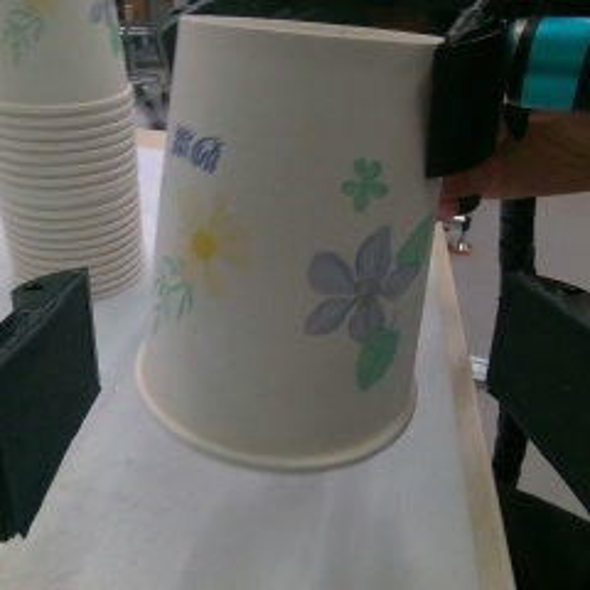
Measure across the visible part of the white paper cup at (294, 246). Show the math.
Real size ~ 5.4 cm
Edges: (158, 235), (428, 257)
Size in pixels = sqrt((428 - 158)**2 + (257 - 235)**2) = 271 px
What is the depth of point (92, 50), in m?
0.224
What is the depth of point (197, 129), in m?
0.095
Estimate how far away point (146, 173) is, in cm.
43.7
